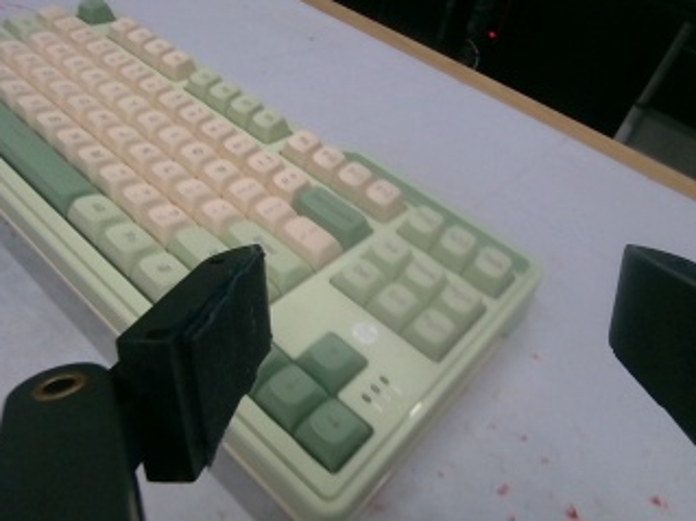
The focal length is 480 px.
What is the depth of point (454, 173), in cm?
34.3
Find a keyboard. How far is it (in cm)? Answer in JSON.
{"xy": [147, 171], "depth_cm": 22.6}
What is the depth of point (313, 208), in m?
0.222
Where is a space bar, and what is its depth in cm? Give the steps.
Pixel: (51, 177)
Opposite edges: (2, 157), (29, 128)
Size in the image = √((29 − 2)² + (157 − 128)²) = 40 px
True size ≈ 1.9 cm
Depth = focal length × true size ÷ size in the image = 480 × 1.9 ÷ 40 = 22.8 cm
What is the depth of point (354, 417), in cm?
15.8
